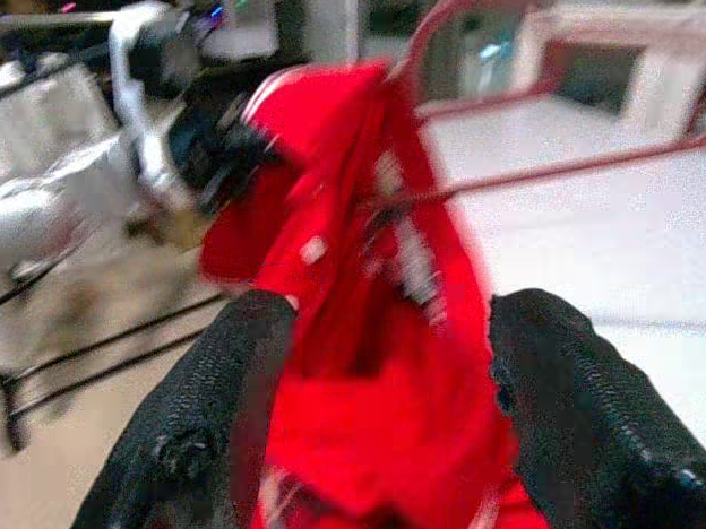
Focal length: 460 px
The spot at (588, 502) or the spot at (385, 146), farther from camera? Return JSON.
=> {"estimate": "spot at (385, 146)"}
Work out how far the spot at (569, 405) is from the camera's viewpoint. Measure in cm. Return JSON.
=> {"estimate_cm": 6.9}
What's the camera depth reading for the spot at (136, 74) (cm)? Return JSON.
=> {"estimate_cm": 26.0}
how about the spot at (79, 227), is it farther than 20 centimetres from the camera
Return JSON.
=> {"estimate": true}
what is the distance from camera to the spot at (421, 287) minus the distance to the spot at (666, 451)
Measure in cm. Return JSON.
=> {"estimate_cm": 25.4}
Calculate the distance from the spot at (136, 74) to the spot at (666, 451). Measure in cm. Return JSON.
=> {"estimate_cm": 29.3}
